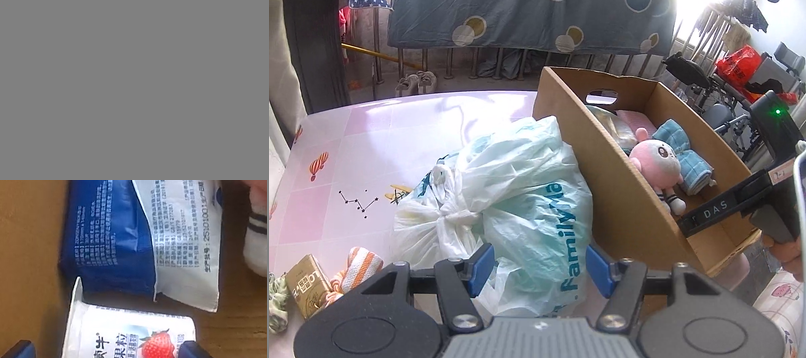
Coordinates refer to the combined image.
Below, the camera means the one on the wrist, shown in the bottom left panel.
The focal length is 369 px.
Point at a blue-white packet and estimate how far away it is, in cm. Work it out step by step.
Pixel: (138, 194)
Endpoints: (71, 187), (220, 206)
Apparent span = √((220 - 71)² + (206 - 187)²) = 150 px
Actual span ≈ 8.5 cm
Depth = focal length · actual span / apparent span = 369 · 8.5 / 150 = 20.9 cm
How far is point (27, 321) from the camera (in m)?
0.172
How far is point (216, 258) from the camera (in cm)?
18.7
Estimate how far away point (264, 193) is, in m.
0.185
